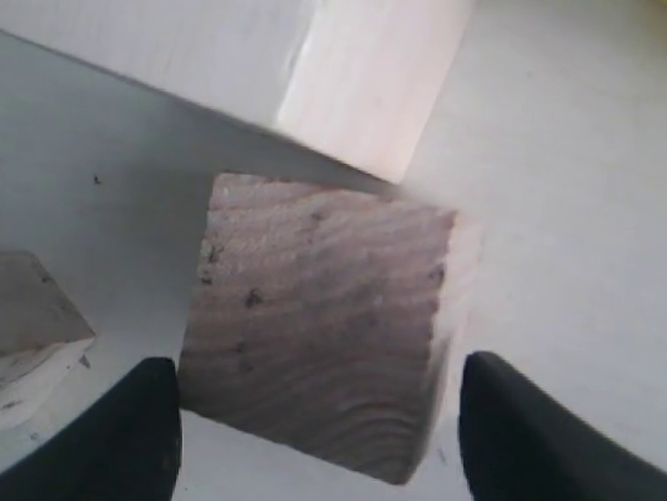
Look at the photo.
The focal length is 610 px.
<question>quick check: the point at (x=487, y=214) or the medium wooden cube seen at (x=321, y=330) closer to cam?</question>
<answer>The medium wooden cube seen at (x=321, y=330).</answer>
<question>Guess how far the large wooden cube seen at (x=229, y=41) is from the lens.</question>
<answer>8.7cm.</answer>
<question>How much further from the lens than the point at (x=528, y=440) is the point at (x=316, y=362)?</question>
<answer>2.4cm.</answer>
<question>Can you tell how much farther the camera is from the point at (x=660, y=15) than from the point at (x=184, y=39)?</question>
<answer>5.2cm.</answer>
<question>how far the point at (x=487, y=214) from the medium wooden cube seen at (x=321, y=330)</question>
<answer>6.2cm.</answer>
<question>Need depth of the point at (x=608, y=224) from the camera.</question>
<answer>14.6cm.</answer>
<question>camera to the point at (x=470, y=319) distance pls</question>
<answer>15.6cm.</answer>
